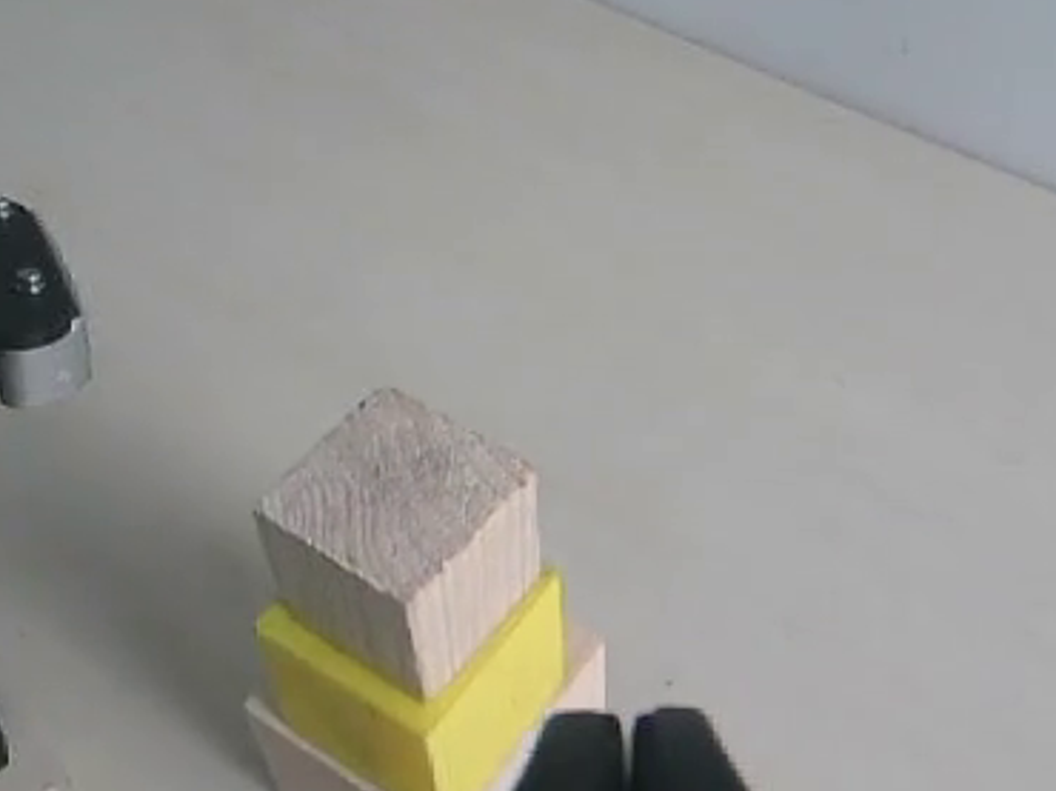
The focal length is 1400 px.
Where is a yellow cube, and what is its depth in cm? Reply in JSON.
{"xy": [432, 752], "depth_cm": 36.5}
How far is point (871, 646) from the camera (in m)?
0.532
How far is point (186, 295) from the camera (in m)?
0.648
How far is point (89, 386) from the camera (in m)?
0.615
